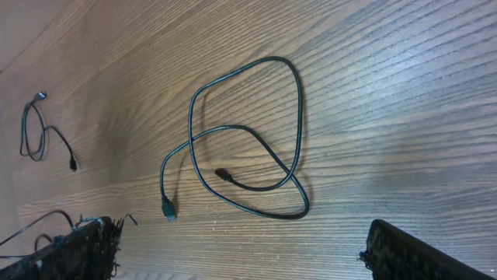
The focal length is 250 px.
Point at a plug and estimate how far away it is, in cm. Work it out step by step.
Pixel: (168, 206)
Edges: (165, 198), (171, 220)
Span in the image = √((171 - 165)² + (220 - 198)²) = 23 px
Actual span ≈ 3.5 cm
Distance from the camera = focal length × actual span / span in the image = 250 × 3.5 / 23 = 38.0 cm
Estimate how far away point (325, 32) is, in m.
0.263
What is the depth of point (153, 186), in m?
0.412
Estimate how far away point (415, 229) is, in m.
0.234
